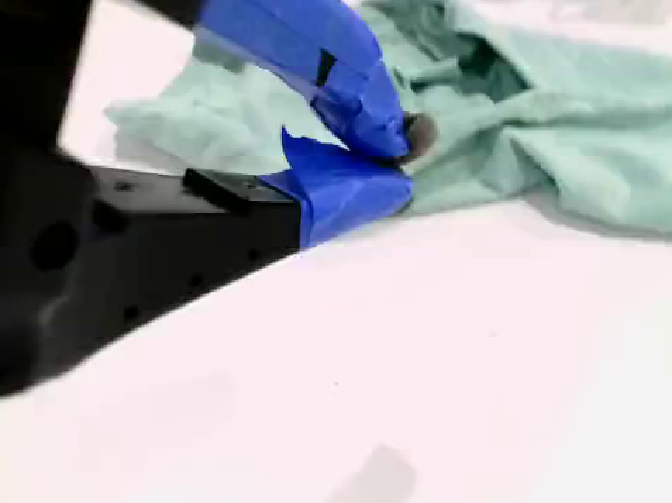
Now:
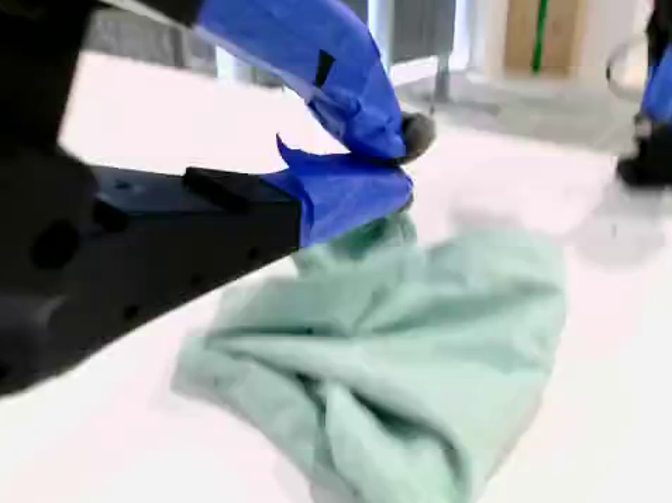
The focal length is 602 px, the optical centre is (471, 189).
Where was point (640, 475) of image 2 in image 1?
[587, 339]
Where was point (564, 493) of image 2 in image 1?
[517, 359]
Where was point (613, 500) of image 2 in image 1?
[560, 363]
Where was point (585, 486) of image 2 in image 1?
[536, 352]
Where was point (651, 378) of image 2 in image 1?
[608, 245]
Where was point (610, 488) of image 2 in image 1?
[559, 352]
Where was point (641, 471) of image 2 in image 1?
[589, 335]
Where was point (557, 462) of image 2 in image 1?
[513, 332]
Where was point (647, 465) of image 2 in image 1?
[594, 329]
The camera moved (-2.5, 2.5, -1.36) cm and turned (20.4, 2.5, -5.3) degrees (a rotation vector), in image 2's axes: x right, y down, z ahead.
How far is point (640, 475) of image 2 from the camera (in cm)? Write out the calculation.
Same point in image 1: (587, 339)
Lens distortion: too large to triangulate
Estimated depth ≈ 16.0 cm
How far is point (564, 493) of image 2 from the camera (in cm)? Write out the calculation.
Same point in image 1: (517, 359)
Lens distortion: too large to triangulate
Estimated depth ≈ 15.6 cm
